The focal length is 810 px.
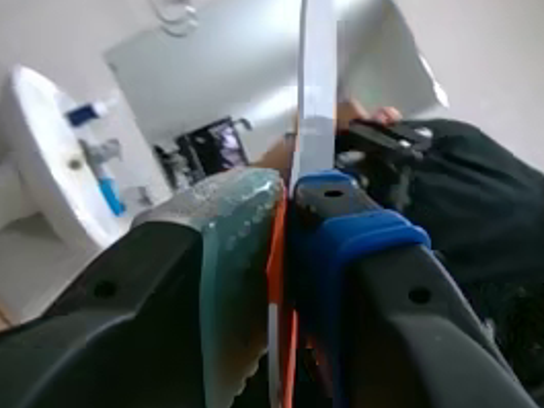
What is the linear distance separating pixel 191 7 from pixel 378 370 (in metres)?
2.668

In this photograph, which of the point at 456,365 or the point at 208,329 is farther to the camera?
the point at 208,329

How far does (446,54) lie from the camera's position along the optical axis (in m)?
2.704

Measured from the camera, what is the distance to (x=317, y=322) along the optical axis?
4.28 inches

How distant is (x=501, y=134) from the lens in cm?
271.7

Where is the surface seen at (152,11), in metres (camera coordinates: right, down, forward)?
(-0.384, -0.633, 2.670)

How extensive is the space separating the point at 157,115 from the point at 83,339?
10.425 feet

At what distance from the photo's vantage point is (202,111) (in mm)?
3363

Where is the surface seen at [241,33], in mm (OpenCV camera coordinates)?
(-105, -615, 2908)

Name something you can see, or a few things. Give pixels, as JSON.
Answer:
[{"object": "person", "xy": [514, 226]}, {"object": "thin white strip", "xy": [313, 52]}]

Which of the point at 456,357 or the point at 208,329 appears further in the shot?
the point at 208,329

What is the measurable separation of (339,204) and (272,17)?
9.362ft

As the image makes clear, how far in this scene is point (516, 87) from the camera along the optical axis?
2.708 m

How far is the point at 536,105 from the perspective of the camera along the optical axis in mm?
2712

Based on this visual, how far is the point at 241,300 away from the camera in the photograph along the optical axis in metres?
0.111

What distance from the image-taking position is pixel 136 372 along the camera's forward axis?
0.284ft

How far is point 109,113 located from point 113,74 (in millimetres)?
142

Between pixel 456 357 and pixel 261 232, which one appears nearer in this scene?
pixel 456 357
